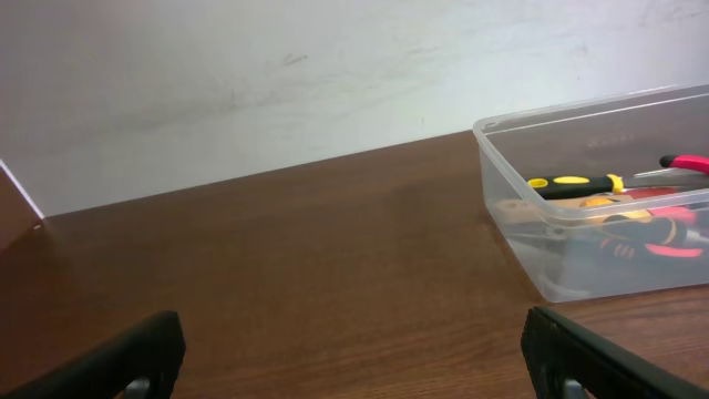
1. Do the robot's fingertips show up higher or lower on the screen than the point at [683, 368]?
Higher
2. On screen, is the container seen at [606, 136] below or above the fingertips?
Above
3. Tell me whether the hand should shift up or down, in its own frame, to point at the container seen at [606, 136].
Down
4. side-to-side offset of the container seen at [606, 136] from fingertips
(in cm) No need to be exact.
Right 27 cm
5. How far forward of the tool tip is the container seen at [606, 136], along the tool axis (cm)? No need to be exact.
Approx. 31 cm
